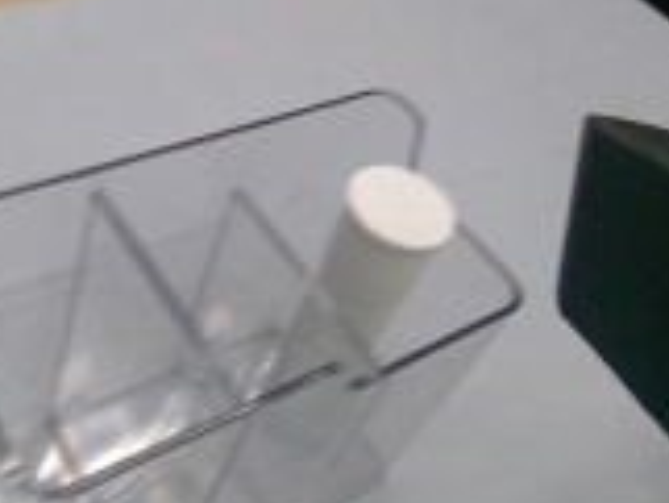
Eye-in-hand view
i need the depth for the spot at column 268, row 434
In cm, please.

17.2 cm or so.

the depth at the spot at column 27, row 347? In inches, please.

8.3 in, roughly.

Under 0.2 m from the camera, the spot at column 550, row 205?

no

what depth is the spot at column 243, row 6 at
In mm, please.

Around 414 mm.

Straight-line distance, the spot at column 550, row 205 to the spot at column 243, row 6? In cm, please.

That's roughly 16.3 cm.

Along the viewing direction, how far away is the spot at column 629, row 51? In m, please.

It's about 0.494 m away.

